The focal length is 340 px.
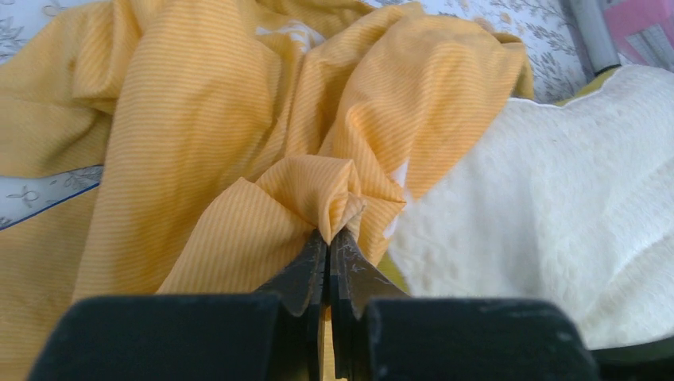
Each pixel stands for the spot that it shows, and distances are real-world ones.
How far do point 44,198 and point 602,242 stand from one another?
1.249 feet

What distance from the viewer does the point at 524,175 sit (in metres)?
0.240

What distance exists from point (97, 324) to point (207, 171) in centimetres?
16.5

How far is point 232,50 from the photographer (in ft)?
0.595

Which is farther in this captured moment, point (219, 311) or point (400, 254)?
point (400, 254)

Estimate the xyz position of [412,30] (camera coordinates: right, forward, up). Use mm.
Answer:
(47, 203, 95)

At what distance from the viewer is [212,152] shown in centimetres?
18.8

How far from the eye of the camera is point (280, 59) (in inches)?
8.81

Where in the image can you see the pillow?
(556, 198)

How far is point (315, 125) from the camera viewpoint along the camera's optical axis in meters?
0.204

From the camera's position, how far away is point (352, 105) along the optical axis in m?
0.174

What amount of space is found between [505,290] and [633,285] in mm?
126

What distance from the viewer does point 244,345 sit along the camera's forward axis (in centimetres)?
3.1

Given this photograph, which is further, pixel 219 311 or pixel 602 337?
pixel 602 337

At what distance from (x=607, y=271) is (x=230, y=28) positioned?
0.307 m

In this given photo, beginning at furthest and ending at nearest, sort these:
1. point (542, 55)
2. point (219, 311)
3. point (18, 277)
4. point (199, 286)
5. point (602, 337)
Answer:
point (542, 55) → point (602, 337) → point (18, 277) → point (199, 286) → point (219, 311)

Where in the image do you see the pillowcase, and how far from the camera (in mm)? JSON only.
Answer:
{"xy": [199, 118], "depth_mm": 177}

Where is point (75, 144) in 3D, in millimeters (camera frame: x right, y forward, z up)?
(-156, 205, 27)

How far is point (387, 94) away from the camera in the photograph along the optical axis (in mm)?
176
